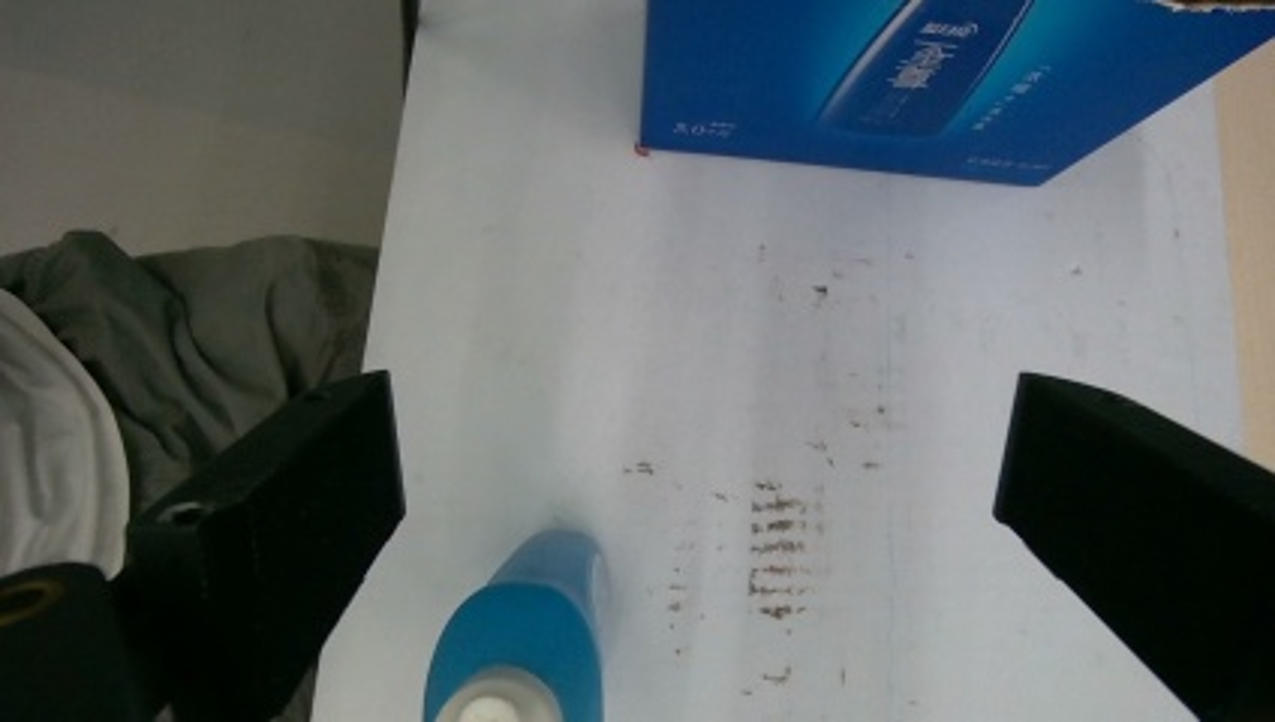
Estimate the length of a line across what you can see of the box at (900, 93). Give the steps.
Physical span ≈ 24.8 cm
Endpoints: (645, 93), (1186, 93)
Apparent span = 1186 - 645 = 541 px
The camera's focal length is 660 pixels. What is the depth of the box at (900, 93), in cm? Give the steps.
Depth = focal length · physical span / apparent span = 660 · 24.8 / 541 = 30.3 cm
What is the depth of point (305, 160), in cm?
109.0
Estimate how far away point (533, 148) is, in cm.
39.5
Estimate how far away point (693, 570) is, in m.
0.354
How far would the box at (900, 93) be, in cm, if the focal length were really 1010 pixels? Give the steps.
Depth = focal length · physical span / apparent span = 1010 · 24.8 / 541 = 46.3 cm
